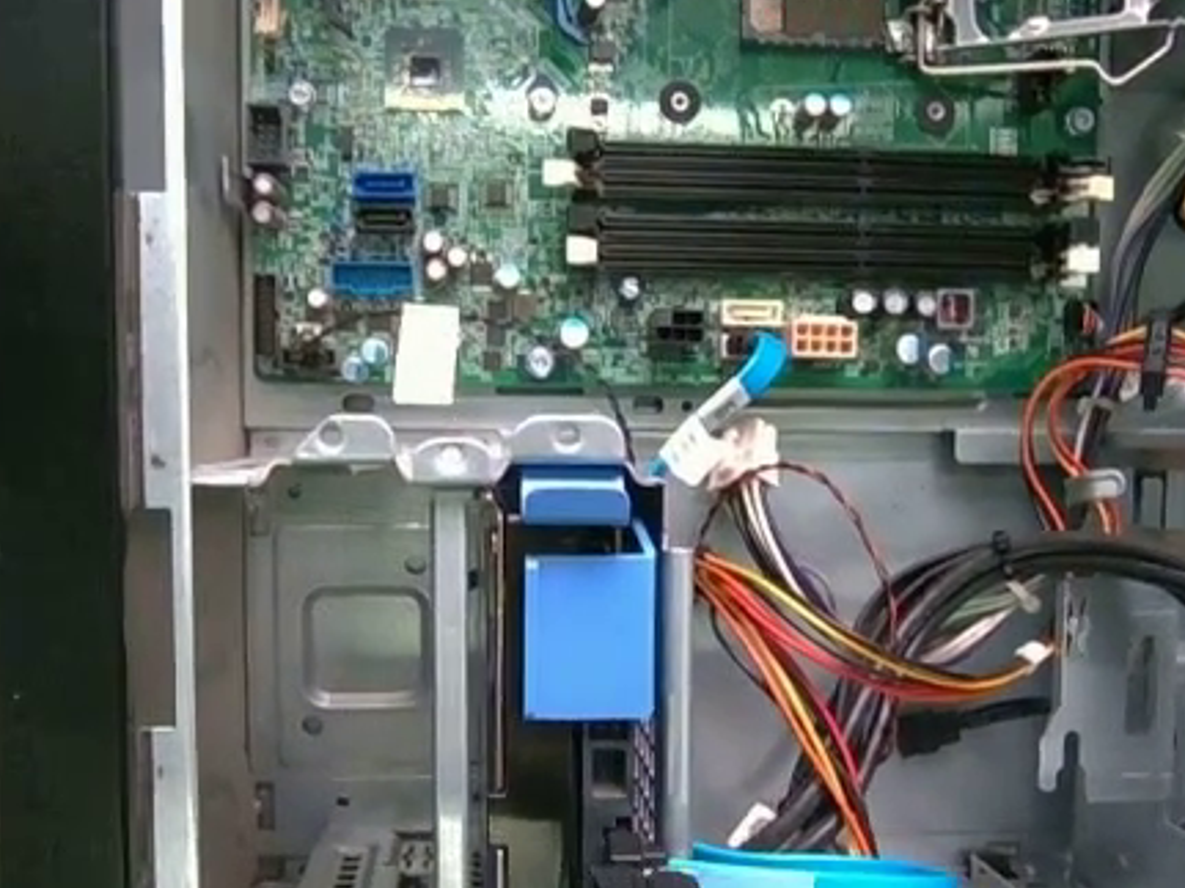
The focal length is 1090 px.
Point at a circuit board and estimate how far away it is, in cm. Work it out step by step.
Position in the image: (457, 31)
Opposite edges: (248, 109), (1095, 109)
Span in pixels = 1095 − 248 = 847 px
Actual span ≈ 24.4 cm
Distance from the camera = focal length × actual span ÷ span in pixels = 1090 × 24.4 ÷ 847 = 31.4 cm
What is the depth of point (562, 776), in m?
0.179
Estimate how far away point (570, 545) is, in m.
0.174
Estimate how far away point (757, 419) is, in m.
0.318
